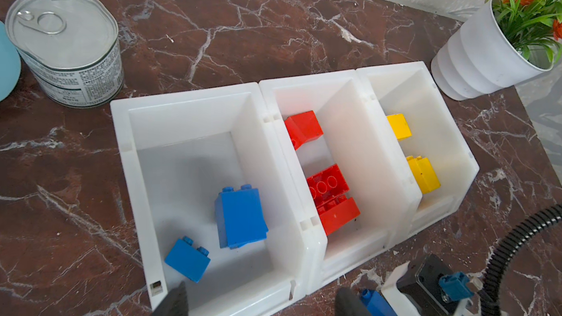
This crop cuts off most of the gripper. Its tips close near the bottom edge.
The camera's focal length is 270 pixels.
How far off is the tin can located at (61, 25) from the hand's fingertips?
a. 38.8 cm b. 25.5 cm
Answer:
b
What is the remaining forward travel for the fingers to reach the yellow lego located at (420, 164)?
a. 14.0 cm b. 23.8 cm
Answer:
b
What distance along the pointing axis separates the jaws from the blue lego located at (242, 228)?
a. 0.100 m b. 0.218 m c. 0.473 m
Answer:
a
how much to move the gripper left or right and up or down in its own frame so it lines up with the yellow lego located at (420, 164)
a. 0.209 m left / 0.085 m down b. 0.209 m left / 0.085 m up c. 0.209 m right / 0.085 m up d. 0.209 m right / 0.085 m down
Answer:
d
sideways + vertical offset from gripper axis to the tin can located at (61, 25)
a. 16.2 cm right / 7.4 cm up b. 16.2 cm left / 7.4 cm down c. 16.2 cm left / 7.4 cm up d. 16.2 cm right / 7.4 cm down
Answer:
c
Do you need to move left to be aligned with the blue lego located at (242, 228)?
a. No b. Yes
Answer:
b
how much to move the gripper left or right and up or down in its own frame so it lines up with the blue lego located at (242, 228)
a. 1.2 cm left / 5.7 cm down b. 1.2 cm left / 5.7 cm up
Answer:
a
